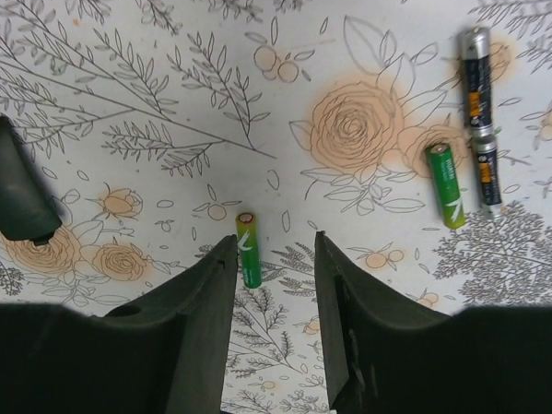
Prompt: is the fern-print table cover seen at (175, 100) more right than the gripper fingers
Return a boolean.
Response: false

Prompt: In which direction and by how much should the end effector translate sideways to align with the green battery seen at (440, 156)? Answer in a sentence.
Response: The left/right gap between the gripper fingers and the green battery seen at (440, 156) measures 7.0 centimetres right.

Prompt: After going 6.1 centimetres forward, am I still short of the green battery seen at (440, 156)? Return a boolean.
Response: false

Prompt: How far does the fern-print table cover seen at (175, 100) lie from the point of view of this shot? Answer in a sentence.
Response: The camera is separated from the fern-print table cover seen at (175, 100) by 15.1 centimetres.

